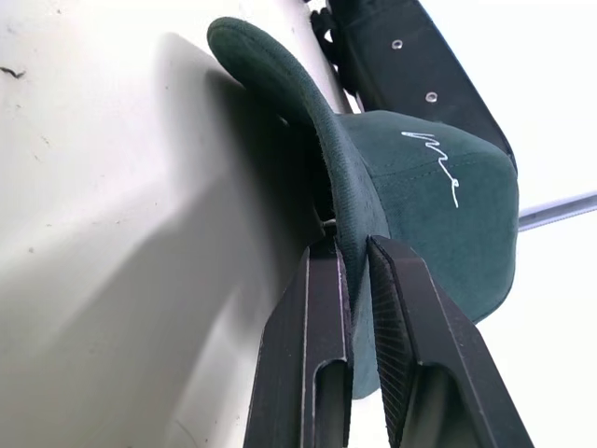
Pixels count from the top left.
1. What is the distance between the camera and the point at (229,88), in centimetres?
Estimated at 17.6 cm.
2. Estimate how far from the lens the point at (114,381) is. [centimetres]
The point at (114,381) sits about 7.3 cm away.
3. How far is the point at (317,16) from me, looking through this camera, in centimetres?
Depth: 47.6 cm.
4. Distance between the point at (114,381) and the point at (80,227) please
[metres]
They're about 0.033 m apart.
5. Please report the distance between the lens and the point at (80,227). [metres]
Close to 0.079 m.
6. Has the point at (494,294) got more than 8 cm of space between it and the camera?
yes
